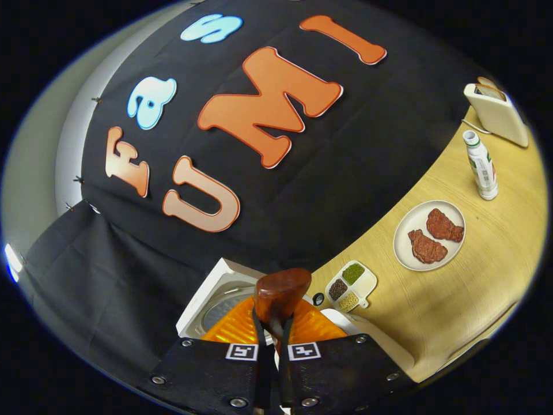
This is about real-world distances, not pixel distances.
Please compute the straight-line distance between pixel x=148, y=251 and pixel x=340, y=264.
84.9 centimeters
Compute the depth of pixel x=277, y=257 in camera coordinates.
76.8 centimeters
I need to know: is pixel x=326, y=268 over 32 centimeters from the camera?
yes
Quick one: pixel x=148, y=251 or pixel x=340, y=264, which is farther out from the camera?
pixel x=148, y=251
